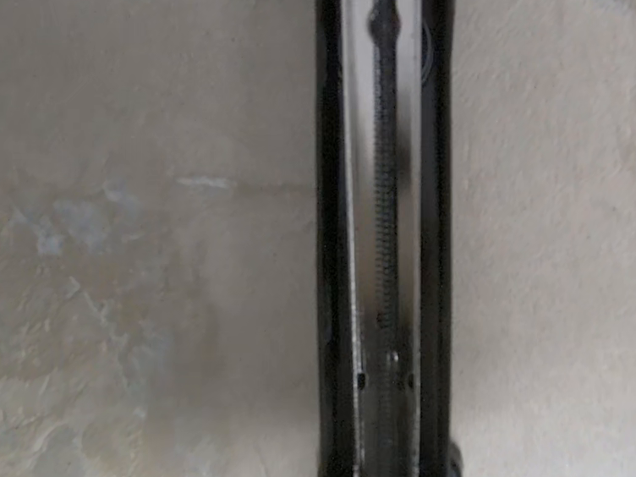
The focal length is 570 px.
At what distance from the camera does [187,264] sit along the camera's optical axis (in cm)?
13.1

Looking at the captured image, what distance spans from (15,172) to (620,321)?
0.444ft

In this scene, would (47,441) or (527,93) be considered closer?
(527,93)

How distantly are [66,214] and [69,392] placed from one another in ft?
0.126

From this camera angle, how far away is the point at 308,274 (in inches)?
4.97

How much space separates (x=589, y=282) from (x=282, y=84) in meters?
0.075

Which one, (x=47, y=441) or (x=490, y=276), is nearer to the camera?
(x=490, y=276)

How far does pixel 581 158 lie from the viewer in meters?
0.115

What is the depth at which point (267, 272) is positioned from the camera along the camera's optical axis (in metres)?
0.128

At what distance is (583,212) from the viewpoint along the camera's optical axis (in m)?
0.115

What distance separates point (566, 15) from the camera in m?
0.115

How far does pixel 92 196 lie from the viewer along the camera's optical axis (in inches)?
5.30

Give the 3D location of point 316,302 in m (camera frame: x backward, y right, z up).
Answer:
(-0.126, 0.000, -0.014)

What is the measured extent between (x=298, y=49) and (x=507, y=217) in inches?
2.13

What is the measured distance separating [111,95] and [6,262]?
43mm

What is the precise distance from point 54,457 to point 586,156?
0.137m

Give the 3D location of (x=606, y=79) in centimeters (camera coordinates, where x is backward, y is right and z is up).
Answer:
(-11.4, 5.8, 3.0)

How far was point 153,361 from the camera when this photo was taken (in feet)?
0.438

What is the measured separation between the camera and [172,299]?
132 mm

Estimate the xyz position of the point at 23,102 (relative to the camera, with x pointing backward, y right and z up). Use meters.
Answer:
(-0.137, -0.062, 0.026)
